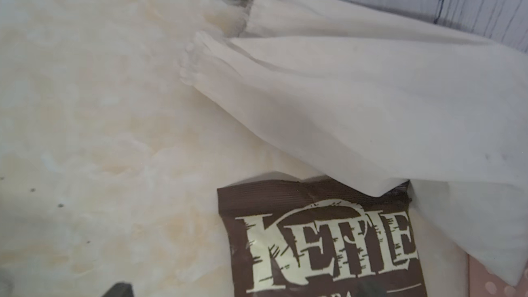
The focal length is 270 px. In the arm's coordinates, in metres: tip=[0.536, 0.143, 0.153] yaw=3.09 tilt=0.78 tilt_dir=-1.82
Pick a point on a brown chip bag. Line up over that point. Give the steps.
Brown chip bag: pixel (316, 236)
Going straight down, the gripper lands at: (214, 250)
Error right in the picture ≈ 0.076 m
Error up in the picture ≈ 0.011 m
Picture right, in the arm's axes = (cos(yaw), sin(yaw)) = (cos(3.09), sin(3.09)) = (-0.999, 0.052)
Picture up, in the arm's axes = (-sin(yaw), cos(yaw)) = (-0.052, -0.999)
Move = error right * picture right + error up * picture up = 0.076 * (-0.999, 0.052) + 0.011 * (-0.052, -0.999) = (-0.076, -0.007) m
New position = tip + move = (0.536, 0.143) + (-0.076, -0.007) = (0.460, 0.136) m
Distance to move = sqrt((-0.076)^2 + (-0.007)^2) = 0.076 m
Lined up already (within 0.02 m)? 0.076 >= 0.02, so no
